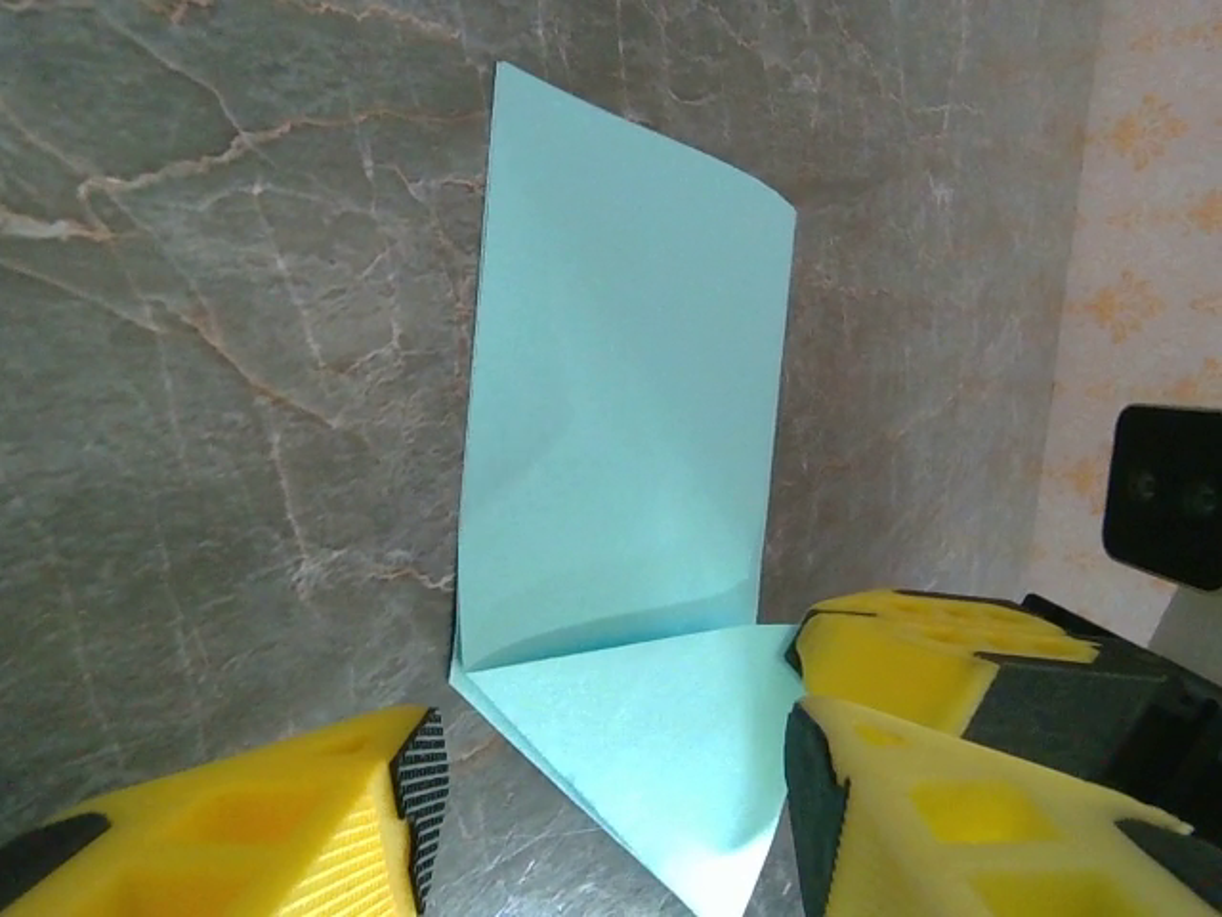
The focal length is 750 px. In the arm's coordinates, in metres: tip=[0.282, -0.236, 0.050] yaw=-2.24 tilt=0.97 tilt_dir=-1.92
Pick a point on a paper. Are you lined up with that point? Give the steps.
Paper: at (621, 440)
Going straight down, the gripper lands at: (413, 660)
Offset right in the image ≈ 0.052 m
Offset up in the image ≈ 0.027 m
Image right, in the arm's axes = (cos(yaw), sin(yaw)) = (cos(-2.24), sin(-2.24)) = (-0.620, -0.784)
Image up, in the arm's axes = (-sin(yaw), cos(yaw)) = (0.784, -0.620)
Move = offset right · image right + offset up · image up = 0.052 · (-0.620, -0.784) + 0.027 · (0.784, -0.620) = (-0.011, -0.058) m
New position = tip + move = (0.282, -0.236) + (-0.011, -0.058) = (0.271, -0.294) m
Length of the move = √((-0.011)² + (-0.058)²) = 0.059 m
Lined up (within 0.02 m)? 0.059 ≥ 0.02, so no
